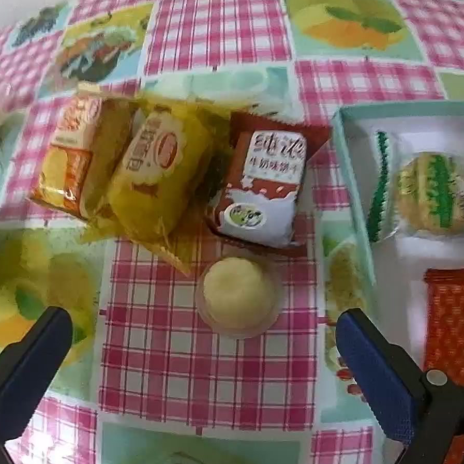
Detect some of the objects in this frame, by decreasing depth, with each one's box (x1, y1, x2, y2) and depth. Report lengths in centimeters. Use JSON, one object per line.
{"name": "yellow wrapped bread", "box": [31, 89, 137, 219], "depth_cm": 18.9}
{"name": "round jelly cup", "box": [195, 250, 283, 339], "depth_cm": 16.0}
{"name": "red snack packet", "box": [205, 112, 330, 256], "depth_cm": 15.9}
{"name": "yellow wrapped bread", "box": [82, 95, 231, 273], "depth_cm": 15.4}

